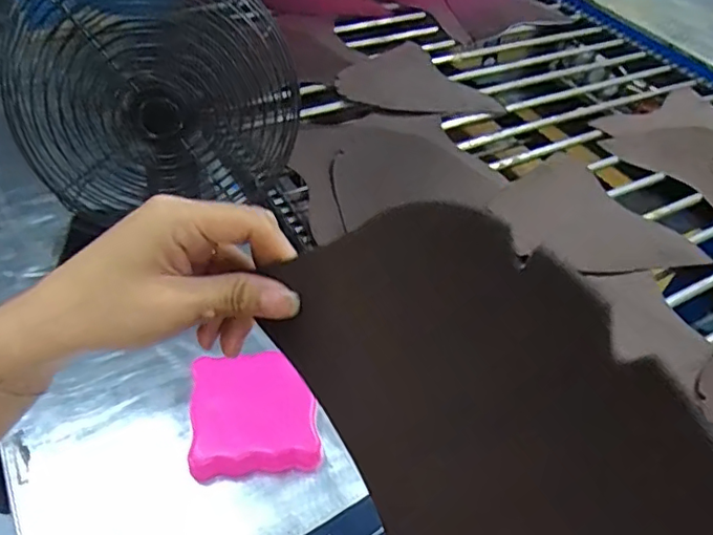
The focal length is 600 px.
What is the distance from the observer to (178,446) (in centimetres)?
48.9

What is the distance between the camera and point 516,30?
1.147 metres

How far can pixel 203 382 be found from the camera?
522 mm

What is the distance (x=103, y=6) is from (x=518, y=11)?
3.324ft

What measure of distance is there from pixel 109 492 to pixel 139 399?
0.079m

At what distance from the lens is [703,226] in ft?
2.561

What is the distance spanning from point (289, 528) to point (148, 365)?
0.192 metres

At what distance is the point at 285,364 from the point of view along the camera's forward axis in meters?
0.520

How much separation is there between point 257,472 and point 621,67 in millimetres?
939

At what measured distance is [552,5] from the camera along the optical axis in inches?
50.00

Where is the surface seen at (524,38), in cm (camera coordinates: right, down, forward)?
(31.6, -43.0, 113.5)

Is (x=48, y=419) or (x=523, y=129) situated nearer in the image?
(x=48, y=419)

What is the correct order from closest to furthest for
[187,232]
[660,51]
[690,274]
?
[187,232]
[690,274]
[660,51]

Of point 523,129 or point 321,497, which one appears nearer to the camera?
point 321,497

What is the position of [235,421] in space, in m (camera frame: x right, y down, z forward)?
(-0.099, 0.126, 0.494)

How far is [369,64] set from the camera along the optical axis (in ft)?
3.215

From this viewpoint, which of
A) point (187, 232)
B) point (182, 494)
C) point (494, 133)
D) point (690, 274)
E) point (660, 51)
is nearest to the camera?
point (187, 232)

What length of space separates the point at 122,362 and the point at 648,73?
0.976 metres

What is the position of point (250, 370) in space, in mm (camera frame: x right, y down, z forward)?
(-92, 89, 523)

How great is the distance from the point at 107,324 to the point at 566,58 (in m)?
1.030

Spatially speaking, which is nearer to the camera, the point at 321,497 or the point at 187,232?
the point at 187,232

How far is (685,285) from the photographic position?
2.281 ft

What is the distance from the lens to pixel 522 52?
1.099 meters
